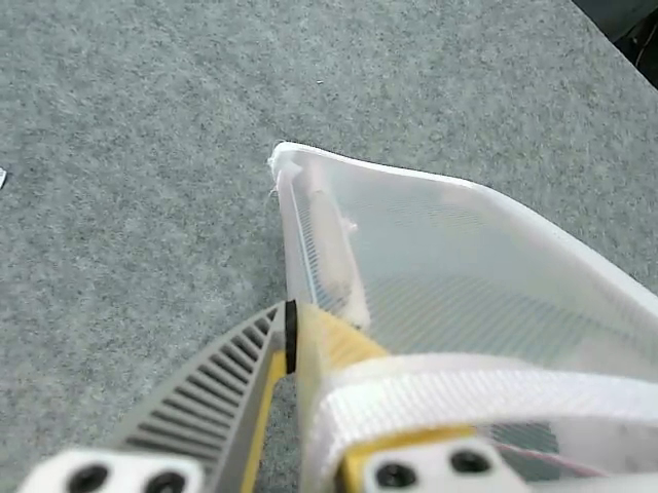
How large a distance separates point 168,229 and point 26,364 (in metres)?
0.10

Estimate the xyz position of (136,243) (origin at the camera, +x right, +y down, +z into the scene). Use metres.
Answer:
(-0.108, 0.002, 0.281)

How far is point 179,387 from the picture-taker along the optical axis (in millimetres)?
93

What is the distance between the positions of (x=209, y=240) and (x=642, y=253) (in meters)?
0.34

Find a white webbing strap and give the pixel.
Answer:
(463,395)

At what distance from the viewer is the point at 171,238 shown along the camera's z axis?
11.30 inches

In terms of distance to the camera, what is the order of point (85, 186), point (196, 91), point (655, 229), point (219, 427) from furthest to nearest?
point (655, 229) > point (196, 91) > point (85, 186) > point (219, 427)

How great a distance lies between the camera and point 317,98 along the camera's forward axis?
334mm

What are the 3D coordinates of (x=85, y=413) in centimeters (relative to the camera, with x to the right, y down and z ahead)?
(-12.4, 9.3, 25.2)

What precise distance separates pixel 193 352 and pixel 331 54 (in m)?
0.23

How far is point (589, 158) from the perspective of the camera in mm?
387

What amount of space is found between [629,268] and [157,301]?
0.36 meters

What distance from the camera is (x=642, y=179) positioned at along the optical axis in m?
0.40

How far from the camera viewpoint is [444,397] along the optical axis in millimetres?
89

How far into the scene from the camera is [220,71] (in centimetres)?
31.8

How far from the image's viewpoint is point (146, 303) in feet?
0.90

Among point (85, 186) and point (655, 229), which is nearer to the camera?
point (85, 186)

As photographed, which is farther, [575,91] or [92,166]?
[575,91]
